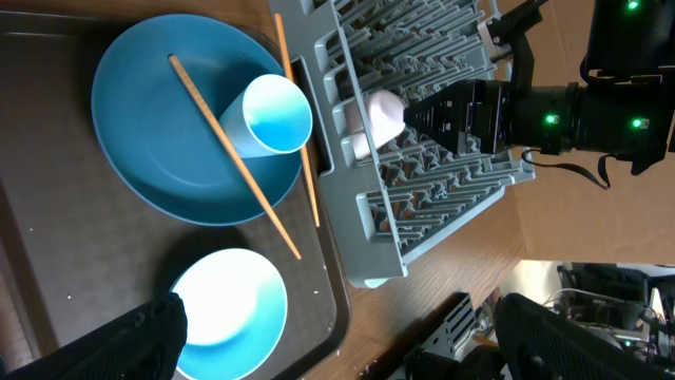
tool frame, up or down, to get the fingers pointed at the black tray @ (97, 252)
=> It's down.
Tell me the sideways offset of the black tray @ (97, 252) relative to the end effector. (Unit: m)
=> About 0.208 metres left.
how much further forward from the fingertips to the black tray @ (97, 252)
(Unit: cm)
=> Still 16.6 centimetres.
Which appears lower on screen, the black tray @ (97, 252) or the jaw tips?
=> In the image, the jaw tips appear lower than the black tray @ (97, 252).
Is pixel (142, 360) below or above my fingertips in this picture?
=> Pixel (142, 360) appears below the fingertips in the picture.
